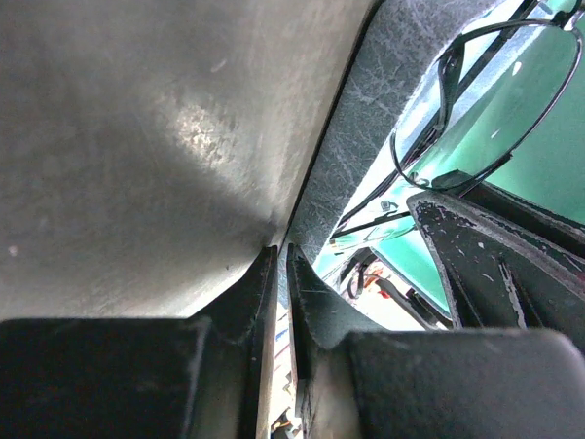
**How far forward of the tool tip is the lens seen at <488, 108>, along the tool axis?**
3.7 centimeters along the approach axis.

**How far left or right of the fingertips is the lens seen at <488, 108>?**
7.6 centimeters to the right, approximately.

